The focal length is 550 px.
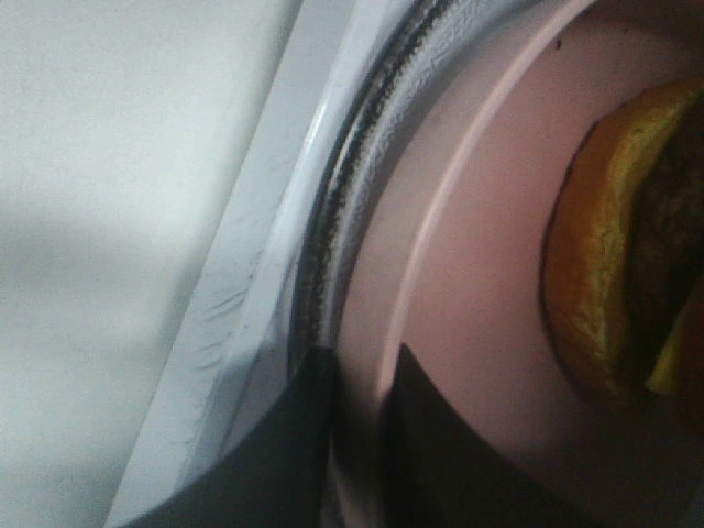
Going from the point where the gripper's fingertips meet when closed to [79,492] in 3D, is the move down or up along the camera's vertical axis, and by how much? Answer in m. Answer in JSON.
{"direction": "down", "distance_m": 0.041}

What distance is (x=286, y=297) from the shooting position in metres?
0.14

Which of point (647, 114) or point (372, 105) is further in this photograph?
point (647, 114)

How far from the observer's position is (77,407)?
155 mm

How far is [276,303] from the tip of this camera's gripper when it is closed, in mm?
28

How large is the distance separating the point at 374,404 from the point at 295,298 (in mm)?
44

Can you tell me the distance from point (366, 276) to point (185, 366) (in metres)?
0.06

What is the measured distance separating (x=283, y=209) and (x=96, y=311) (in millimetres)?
64

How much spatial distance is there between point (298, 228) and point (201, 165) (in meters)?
0.04

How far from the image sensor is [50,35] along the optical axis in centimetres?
13.2

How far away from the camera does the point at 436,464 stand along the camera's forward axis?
0.07 meters

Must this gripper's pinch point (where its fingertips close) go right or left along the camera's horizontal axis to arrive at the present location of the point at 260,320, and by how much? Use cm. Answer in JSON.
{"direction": "left", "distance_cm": 2.2}

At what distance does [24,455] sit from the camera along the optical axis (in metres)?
0.15

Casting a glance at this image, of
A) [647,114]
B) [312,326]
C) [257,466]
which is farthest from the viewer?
[647,114]

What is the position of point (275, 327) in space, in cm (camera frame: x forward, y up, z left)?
(13.5, -2.1, 1.9)

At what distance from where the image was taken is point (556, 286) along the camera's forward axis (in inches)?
6.74

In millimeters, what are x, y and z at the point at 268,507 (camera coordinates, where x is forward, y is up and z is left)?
(62, -30, 9)

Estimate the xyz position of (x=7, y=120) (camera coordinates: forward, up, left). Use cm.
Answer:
(13.1, 2.9, 8.1)

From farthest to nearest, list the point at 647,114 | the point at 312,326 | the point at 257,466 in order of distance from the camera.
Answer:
the point at 647,114
the point at 312,326
the point at 257,466

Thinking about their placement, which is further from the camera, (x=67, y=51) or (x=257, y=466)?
(x=67, y=51)

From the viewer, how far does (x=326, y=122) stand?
0.13 m

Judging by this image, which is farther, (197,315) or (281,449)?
(197,315)

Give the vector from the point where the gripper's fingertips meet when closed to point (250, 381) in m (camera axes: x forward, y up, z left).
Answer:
(0.013, -0.003, 0.025)

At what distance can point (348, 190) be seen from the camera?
132mm

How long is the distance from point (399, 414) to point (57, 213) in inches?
4.07

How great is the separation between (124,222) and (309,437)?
0.314 feet

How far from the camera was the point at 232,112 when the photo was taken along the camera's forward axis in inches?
6.37
